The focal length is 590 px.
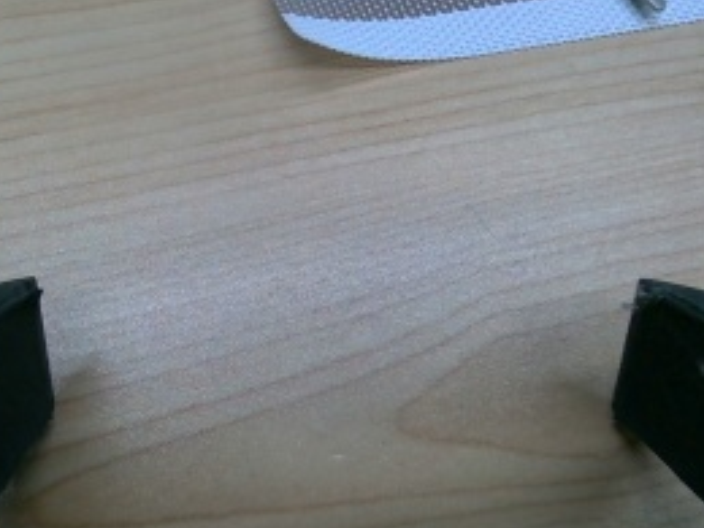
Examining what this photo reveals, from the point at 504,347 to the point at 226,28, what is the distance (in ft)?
0.30

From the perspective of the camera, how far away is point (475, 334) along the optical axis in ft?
0.34

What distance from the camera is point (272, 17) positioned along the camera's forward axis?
13.3 centimetres

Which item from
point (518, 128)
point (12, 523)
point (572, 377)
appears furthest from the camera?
point (518, 128)

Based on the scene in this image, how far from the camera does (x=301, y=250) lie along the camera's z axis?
10.8 cm

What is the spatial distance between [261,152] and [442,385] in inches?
2.21

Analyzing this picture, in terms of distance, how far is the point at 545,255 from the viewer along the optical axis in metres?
0.11

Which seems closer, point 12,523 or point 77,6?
point 12,523

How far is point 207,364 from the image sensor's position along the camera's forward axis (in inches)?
3.77

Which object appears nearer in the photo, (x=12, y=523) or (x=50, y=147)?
(x=12, y=523)

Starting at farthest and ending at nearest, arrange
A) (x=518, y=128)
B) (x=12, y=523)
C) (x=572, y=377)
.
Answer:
(x=518, y=128) → (x=572, y=377) → (x=12, y=523)

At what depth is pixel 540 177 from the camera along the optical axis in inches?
4.82

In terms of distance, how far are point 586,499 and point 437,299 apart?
3.9 cm

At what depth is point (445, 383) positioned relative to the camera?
10.1 cm

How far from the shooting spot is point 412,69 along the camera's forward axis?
131 millimetres

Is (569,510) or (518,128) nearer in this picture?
(569,510)

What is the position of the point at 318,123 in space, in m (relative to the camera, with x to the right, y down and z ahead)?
(-0.007, -0.029, 0.121)

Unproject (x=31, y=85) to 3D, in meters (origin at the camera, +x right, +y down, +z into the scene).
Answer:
(-0.068, -0.038, 0.116)

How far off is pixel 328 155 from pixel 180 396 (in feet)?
0.18

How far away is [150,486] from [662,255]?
100 millimetres

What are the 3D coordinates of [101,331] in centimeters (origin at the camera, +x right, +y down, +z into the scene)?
(-4.3, 1.2, 9.6)

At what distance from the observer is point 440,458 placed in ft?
0.31
